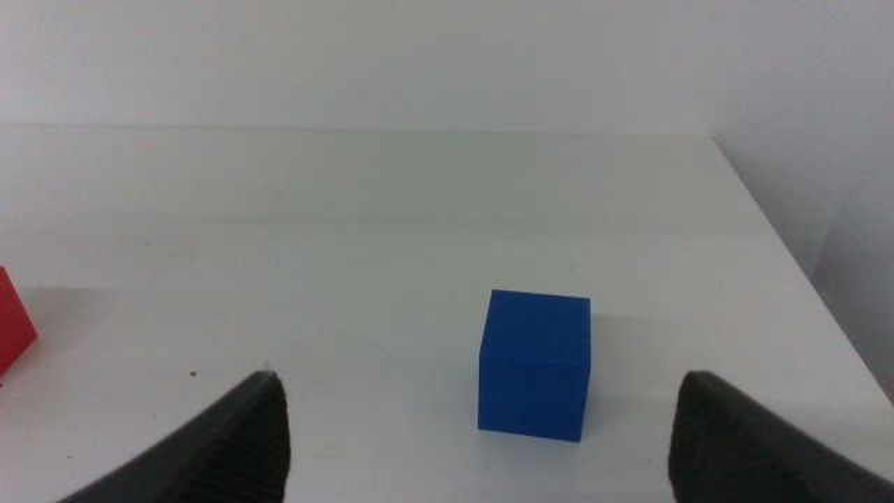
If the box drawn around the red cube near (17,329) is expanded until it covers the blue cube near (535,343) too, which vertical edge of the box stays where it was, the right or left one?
left
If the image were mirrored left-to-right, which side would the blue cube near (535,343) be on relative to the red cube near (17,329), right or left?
left
